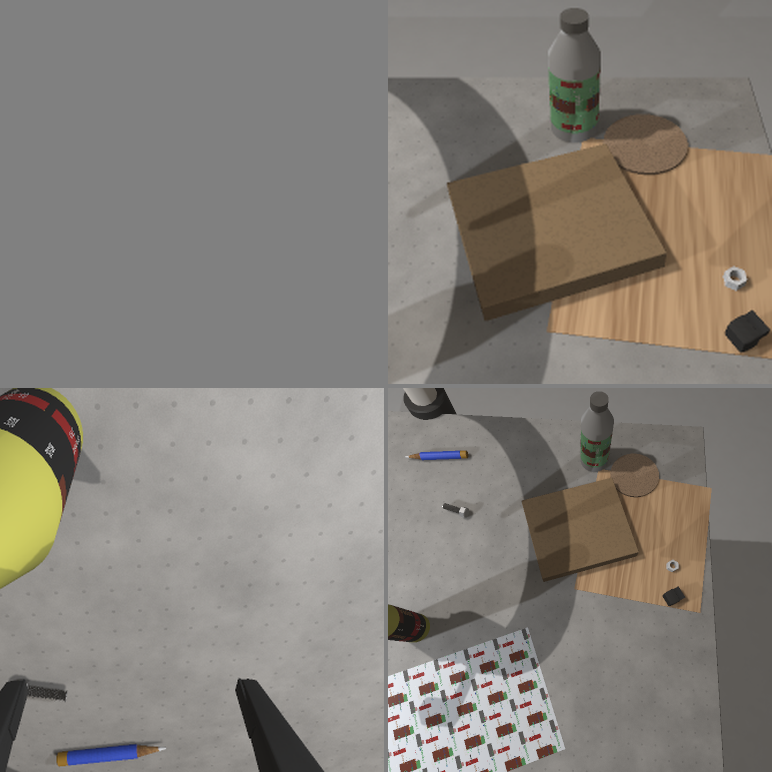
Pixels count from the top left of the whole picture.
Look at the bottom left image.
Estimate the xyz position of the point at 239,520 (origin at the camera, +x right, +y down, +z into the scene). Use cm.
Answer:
(3.2, -4.1, 26.2)

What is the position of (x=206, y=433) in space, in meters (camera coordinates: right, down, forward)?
(0.008, -0.088, 0.222)

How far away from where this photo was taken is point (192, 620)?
0.310 meters

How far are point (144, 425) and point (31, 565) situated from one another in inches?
5.26

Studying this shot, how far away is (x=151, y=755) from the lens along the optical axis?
1.416 feet

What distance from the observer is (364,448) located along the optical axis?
0.811ft

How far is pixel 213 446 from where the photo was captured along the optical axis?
22.8 cm

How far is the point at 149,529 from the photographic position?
0.253 m

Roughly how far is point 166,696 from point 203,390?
280 millimetres

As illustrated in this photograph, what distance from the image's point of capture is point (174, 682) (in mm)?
356

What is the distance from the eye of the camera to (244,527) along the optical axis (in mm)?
266

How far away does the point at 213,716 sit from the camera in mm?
399

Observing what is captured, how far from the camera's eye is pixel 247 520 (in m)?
0.263

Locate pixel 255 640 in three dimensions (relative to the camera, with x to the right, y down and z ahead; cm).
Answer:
(5.6, 5.6, 33.7)
